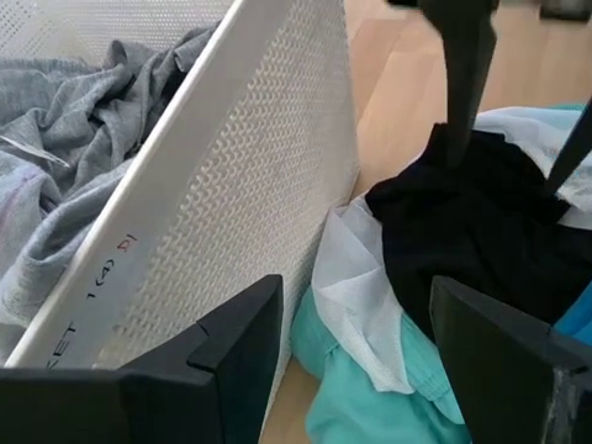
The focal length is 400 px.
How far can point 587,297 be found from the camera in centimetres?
17.1

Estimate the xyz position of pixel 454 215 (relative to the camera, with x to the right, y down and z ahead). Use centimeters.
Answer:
(9.1, -0.4, 22.5)

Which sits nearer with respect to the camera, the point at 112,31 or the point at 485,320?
the point at 485,320

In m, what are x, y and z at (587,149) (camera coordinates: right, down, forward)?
(0.113, -0.028, 0.150)

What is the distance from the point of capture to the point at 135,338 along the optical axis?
0.125 meters

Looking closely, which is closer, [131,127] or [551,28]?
[131,127]

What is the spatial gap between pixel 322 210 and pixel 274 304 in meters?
0.175

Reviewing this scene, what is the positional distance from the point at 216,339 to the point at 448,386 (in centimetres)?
14.7

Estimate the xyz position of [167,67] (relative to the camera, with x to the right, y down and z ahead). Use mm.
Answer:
(-91, -109, 285)

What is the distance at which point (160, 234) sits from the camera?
124 millimetres

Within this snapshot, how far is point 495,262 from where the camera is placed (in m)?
0.195

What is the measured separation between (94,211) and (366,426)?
0.498 feet

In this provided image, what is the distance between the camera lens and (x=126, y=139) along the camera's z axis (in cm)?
26.6

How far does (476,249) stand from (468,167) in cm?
6.3

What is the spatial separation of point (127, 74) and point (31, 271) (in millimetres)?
234

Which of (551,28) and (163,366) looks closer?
(163,366)

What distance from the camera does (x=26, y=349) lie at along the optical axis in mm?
90

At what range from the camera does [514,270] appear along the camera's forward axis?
0.190 meters

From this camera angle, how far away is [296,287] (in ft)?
0.833

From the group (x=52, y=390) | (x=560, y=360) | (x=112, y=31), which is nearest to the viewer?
(x=52, y=390)

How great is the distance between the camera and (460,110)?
173mm

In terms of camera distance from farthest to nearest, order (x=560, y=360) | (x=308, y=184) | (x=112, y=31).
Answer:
(x=112, y=31), (x=308, y=184), (x=560, y=360)

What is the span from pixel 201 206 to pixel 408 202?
0.147 m
